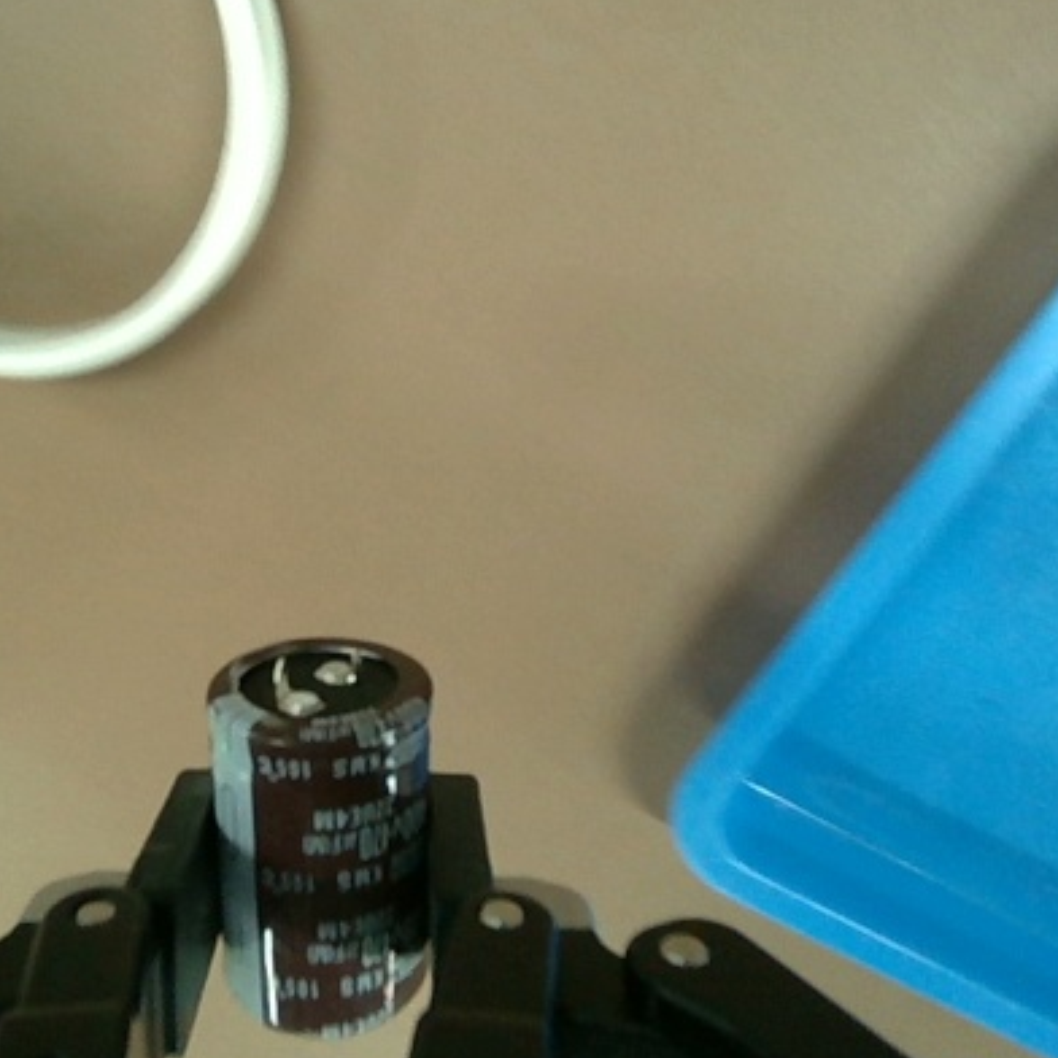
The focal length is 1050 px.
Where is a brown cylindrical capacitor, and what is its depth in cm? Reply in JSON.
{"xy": [317, 719], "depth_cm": 12.8}
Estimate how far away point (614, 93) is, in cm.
28.0
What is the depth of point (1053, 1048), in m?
0.337
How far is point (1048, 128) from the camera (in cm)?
26.7
